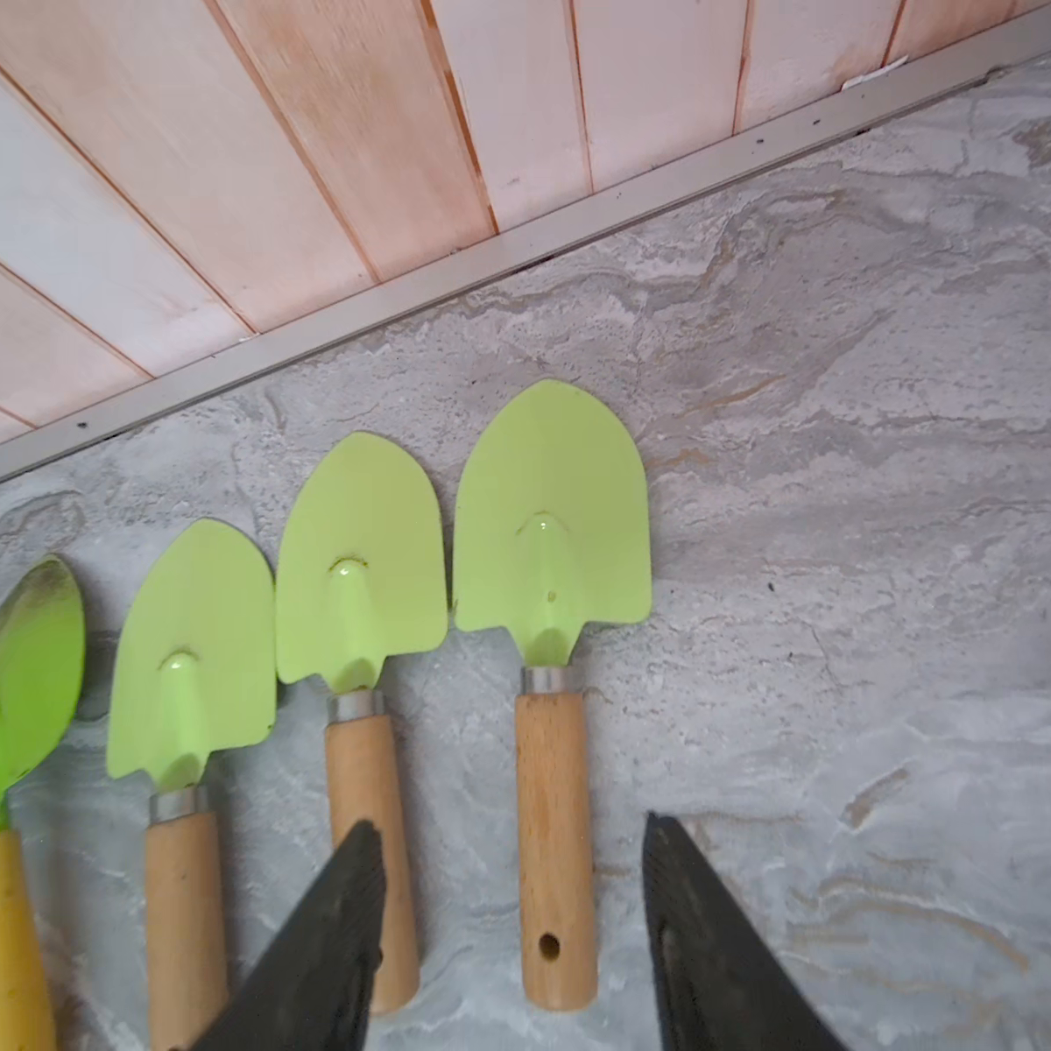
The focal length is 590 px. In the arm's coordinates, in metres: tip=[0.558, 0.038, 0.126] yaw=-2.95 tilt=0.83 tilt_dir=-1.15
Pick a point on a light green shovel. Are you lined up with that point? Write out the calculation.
Light green shovel: pixel (552, 518)
Where the gripper would land if lowered vertically: (602, 797)
Error right in the picture ≈ -0.012 m
Error up in the picture ≈ 0.086 m
Picture right, in the arm's axes = (cos(yaw), sin(yaw)) = (cos(-2.95), sin(-2.95)) = (-0.982, -0.190)
Picture up, in the arm's axes = (-sin(yaw), cos(yaw)) = (0.190, -0.982)
Move = error right × picture right + error up × picture up = -0.012 × (-0.982, -0.190) + 0.086 × (0.190, -0.982) = (0.028, -0.082) m
Goal = tip + move = (0.558, 0.038) + (0.028, -0.082) = (0.586, -0.044) m
Distance to move = √(0.028² + (-0.082)²) = 0.087 m
Lined up (within 0.02 m)? 0.087 ≥ 0.02, so no
